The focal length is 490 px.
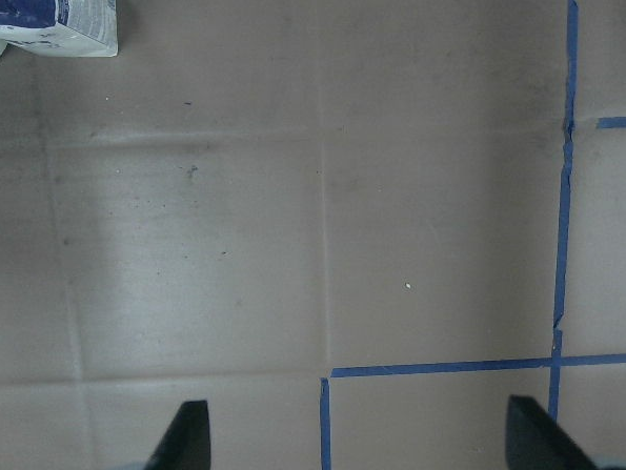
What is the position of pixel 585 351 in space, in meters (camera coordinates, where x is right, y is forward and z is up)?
(0.275, 0.488, -0.118)

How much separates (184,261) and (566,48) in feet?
1.315

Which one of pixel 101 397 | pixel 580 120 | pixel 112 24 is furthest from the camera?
pixel 101 397

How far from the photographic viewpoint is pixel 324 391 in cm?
49.3

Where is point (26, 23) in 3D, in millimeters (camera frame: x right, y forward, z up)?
(-187, 320, 139)

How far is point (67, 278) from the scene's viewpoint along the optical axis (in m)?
0.468

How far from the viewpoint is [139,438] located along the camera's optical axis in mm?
500

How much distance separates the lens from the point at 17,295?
1.542 feet

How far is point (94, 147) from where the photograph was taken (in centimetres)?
44.6

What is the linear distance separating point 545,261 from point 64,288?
464 mm

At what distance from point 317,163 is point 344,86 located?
73 mm

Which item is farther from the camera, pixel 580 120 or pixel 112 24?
pixel 580 120

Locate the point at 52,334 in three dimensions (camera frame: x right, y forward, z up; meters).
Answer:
(-0.254, 0.478, -0.098)

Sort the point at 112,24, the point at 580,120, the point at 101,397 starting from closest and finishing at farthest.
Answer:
the point at 112,24
the point at 580,120
the point at 101,397

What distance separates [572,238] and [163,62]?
41.4cm

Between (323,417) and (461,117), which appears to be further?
(323,417)

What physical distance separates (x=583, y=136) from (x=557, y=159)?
1.24 inches

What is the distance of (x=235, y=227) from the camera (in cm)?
46.1

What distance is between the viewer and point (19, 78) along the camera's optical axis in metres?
0.433

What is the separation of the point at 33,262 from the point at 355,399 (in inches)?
13.37

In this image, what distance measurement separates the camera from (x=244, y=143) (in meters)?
0.447

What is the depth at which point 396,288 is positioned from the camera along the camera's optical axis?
474 millimetres
